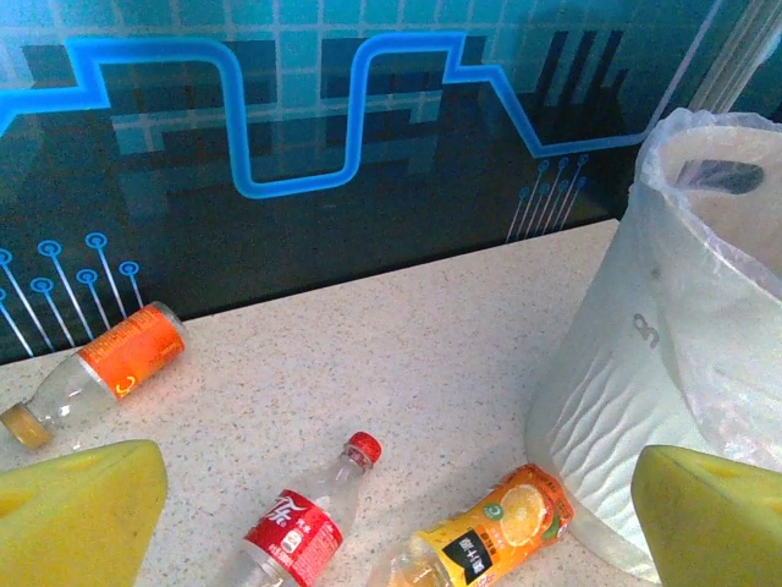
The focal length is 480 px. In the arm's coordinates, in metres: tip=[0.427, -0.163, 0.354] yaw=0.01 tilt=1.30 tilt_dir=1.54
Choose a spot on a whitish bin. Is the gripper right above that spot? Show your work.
Whitish bin: at (635, 367)
Spot straight below the gripper: below the image
Gap right in the image: about 0.172 m
Gap up in the image: about 0.145 m
Image right, in the arm's axes = (cos(yaw), sin(yaw)) = (cos(0.01), sin(0.01)) = (1.000, 0.010)
Image up, in the arm's axes = (-sin(yaw), cos(yaw)) = (-0.010, 1.000)
Move = gap right * image right + gap up * image up = 0.172 * (1.000, 0.010) + 0.145 * (-0.010, 1.000) = (0.171, 0.147) m
Goal = tip + move = (0.427, -0.163) + (0.171, 0.147) = (0.598, -0.016) m
Length of the move = sqrt(0.171^2 + 0.147^2) = 0.225 m
Lined up (within 0.02 m)? 0.225 >= 0.02, so no
